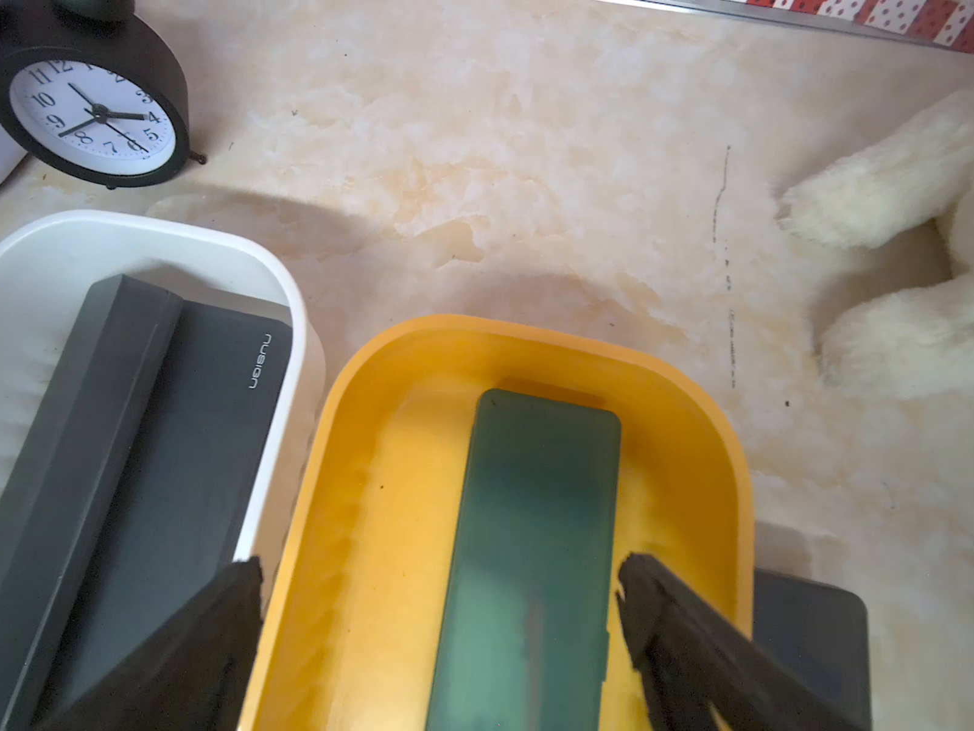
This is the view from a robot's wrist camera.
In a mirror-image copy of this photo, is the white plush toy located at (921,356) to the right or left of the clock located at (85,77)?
Left

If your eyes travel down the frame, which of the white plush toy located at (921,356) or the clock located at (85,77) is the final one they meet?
The white plush toy

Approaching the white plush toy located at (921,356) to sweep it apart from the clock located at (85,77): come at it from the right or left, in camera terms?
Left

